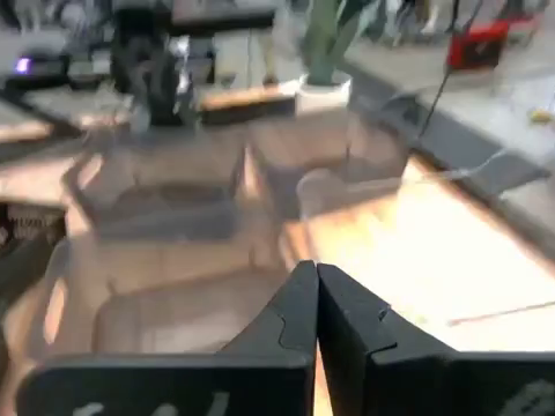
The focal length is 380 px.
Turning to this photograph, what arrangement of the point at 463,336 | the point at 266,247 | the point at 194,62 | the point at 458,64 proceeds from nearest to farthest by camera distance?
the point at 463,336
the point at 266,247
the point at 194,62
the point at 458,64

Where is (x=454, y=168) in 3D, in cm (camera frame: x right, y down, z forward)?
(26.0, -5.8, 54.7)

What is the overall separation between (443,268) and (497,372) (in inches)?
15.66

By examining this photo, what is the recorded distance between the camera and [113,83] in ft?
1.554

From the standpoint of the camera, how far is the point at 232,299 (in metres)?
0.368

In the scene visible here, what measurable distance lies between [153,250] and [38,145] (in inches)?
16.22

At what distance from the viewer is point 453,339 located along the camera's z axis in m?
0.327

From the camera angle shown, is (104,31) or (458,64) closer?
(104,31)

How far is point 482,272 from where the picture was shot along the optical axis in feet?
1.285

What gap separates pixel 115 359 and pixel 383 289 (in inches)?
14.47

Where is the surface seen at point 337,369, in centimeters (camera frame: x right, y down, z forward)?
(1.3, 3.5, 8.1)

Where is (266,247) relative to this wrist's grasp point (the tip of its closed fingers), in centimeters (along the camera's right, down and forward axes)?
(-2.4, 2.3, 29.1)

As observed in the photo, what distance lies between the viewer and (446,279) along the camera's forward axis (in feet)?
1.264

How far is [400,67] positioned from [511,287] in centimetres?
297.0

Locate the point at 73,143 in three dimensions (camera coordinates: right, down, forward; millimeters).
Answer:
(-334, -105, 619)

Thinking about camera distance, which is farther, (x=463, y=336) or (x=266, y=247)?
(x=266, y=247)

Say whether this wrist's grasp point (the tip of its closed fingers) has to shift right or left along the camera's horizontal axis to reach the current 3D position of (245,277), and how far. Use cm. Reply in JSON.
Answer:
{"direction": "left", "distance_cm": 4.5}

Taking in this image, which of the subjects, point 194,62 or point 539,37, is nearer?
point 194,62

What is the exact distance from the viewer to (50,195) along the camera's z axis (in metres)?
0.534

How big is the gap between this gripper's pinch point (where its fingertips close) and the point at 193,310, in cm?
27.8

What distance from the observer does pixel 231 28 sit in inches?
36.19

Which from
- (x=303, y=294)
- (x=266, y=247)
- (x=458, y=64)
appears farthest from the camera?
(x=458, y=64)

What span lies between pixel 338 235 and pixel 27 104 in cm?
52.1

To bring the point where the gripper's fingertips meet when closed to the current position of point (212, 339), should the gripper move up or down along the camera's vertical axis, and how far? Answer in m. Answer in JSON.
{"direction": "down", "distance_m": 0.097}

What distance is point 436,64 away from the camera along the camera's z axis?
305.5 centimetres

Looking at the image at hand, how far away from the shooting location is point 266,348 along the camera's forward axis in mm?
60

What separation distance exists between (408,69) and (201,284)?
303.7 cm
